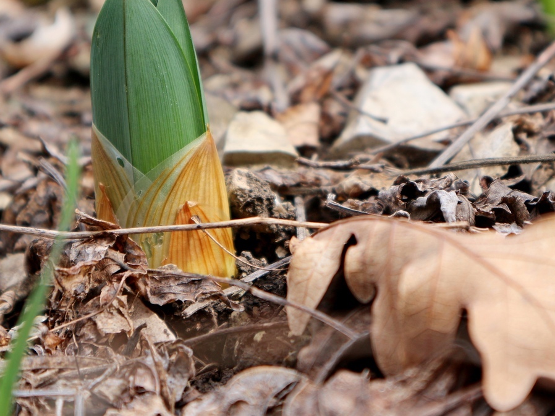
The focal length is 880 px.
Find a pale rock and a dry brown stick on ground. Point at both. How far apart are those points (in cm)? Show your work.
Pale rock: at (397, 111), depth ≈ 23.3 cm
Dry brown stick on ground: at (512, 90), depth ≈ 21.8 cm
Gap in the image plane ≈ 2.8 cm
Depth gap = 23.3 - 21.8 = 1.5 cm
Total distance = √(gap in the image plane² + depth gap²) = √(2.8² + 1.5²) = 3.2 cm
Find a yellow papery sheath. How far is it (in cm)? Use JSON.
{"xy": [170, 204], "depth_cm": 16.7}
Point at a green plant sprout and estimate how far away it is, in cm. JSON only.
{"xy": [154, 127], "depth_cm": 16.3}
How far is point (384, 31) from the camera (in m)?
0.288
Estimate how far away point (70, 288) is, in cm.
16.4
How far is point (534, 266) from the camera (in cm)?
14.4
